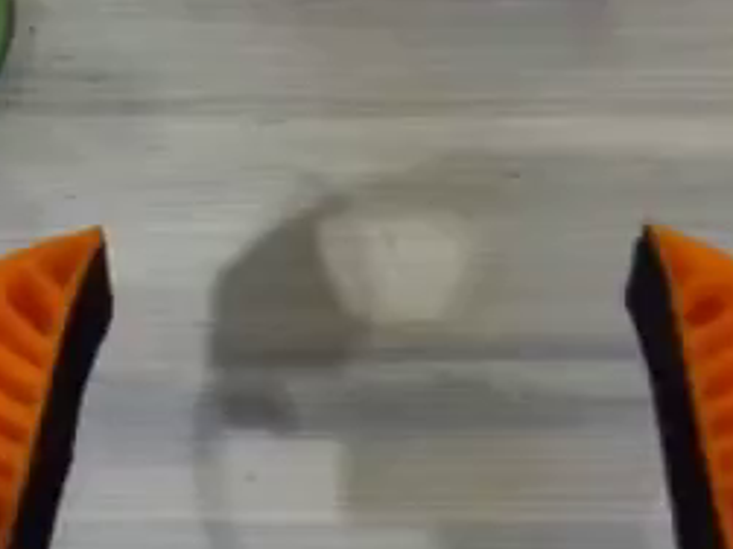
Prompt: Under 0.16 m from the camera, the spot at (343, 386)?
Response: No.

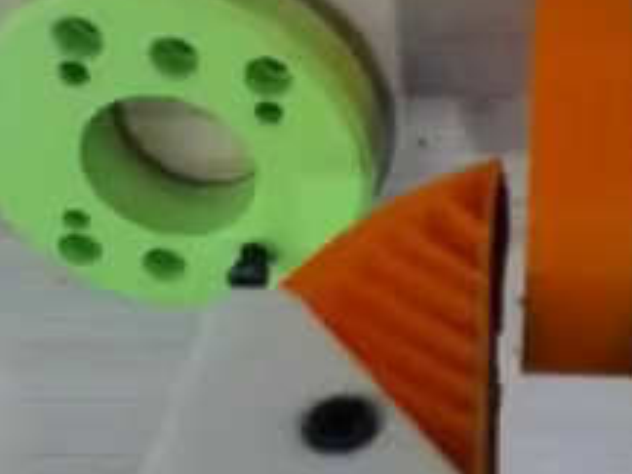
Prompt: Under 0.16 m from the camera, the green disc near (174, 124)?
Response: No.

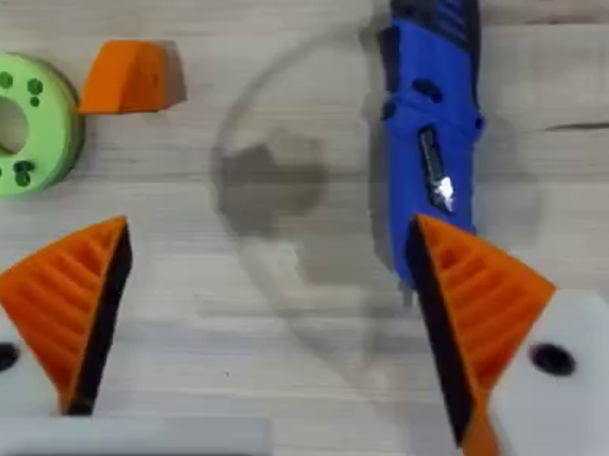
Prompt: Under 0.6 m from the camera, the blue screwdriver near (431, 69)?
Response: Yes.

